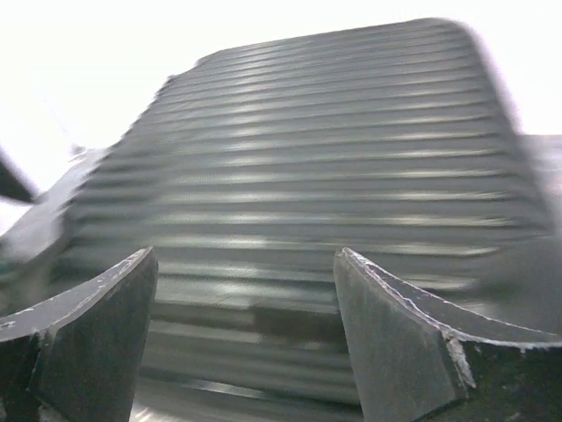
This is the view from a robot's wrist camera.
How far is the point at (268, 35) from where the picture was taken? No need to be exact.
0.61 m.
How far away does the point at (59, 218) sit from the point where this was shot? No need to be exact.
0.28 m.
what depth is the point at (258, 359) at
No need to be exact.
0.23 m.
